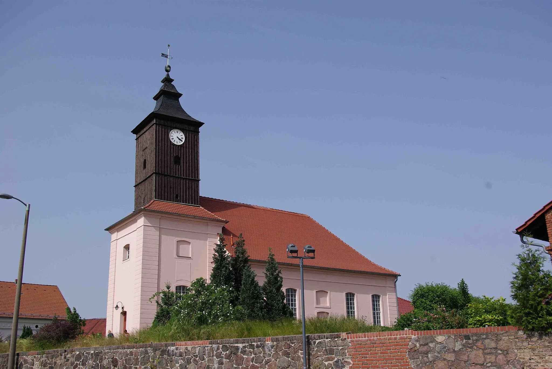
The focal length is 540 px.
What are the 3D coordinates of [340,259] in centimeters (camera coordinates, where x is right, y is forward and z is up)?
(440, 3712, -517)

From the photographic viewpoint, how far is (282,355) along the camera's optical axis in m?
15.6

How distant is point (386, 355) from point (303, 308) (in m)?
3.08

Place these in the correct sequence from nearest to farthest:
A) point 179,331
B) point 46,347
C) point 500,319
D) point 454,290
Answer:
1. point 500,319
2. point 179,331
3. point 46,347
4. point 454,290

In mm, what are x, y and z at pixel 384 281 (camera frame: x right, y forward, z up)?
(7636, 38156, -6849)

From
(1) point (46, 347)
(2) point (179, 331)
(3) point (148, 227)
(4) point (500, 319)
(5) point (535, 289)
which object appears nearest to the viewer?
(5) point (535, 289)

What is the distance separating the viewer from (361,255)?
39.2m

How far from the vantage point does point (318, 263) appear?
115 ft

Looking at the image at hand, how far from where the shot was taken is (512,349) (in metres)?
12.3

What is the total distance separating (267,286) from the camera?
26781mm

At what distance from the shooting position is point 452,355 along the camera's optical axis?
1301 cm

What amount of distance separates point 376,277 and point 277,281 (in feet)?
42.5

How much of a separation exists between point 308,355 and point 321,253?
855 inches

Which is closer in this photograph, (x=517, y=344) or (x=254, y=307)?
(x=517, y=344)

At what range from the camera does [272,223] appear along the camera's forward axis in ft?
124

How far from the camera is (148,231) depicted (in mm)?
29766

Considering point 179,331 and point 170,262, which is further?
point 170,262

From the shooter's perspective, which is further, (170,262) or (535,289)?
(170,262)

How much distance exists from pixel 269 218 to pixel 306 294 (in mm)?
6643

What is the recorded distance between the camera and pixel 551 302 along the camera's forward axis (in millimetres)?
11977

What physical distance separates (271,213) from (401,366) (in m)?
25.9

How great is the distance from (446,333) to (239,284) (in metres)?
16.5

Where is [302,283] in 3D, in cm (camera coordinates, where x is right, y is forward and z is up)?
(80, 1631, -298)
